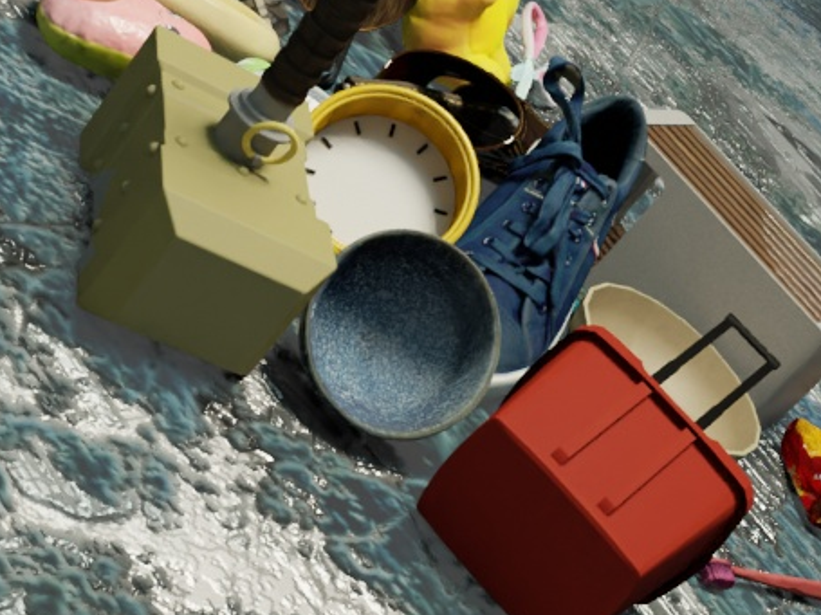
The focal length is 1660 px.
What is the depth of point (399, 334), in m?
0.887
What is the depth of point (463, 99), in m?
1.191
